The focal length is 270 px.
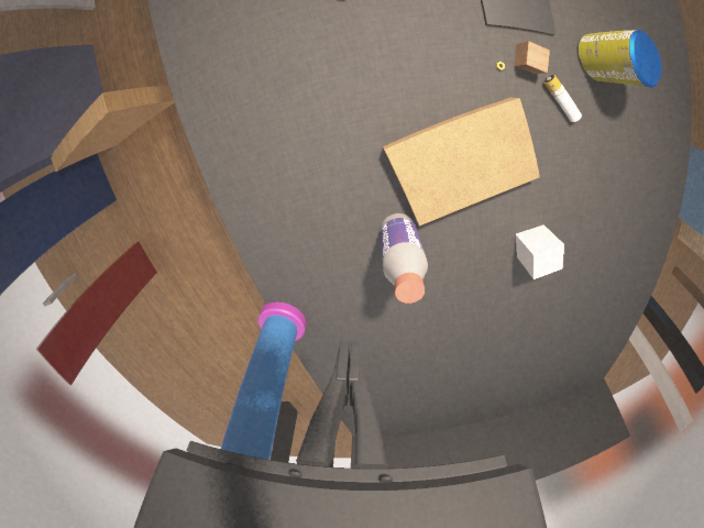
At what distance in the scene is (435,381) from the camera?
0.596m

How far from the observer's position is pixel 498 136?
0.902 ft

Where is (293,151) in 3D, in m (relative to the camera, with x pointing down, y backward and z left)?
(-0.146, -0.328, 0.076)

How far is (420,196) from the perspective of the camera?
328 millimetres

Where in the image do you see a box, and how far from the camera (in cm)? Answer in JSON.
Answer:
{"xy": [464, 160], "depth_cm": 29.7}

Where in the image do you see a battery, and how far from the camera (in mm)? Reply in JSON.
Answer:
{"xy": [562, 98], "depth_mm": 236}

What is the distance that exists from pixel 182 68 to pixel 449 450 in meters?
1.121

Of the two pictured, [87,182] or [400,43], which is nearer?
[400,43]

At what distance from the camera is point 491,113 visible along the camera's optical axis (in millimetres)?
261

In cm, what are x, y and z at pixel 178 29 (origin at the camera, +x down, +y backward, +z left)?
(-32.1, -22.1, 23.7)

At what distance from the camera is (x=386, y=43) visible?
246 millimetres

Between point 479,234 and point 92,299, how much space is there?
6.213ft

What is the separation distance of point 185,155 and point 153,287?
3.872ft

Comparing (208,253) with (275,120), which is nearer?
(275,120)

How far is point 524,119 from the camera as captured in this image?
10.13 inches

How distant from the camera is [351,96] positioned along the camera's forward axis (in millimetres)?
286

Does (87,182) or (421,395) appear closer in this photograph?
(421,395)

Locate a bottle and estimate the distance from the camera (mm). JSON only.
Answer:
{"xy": [403, 257], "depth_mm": 285}

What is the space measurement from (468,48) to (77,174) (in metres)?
2.033

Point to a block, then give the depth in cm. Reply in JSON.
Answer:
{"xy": [539, 251], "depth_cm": 32.2}

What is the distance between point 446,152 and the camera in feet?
0.964
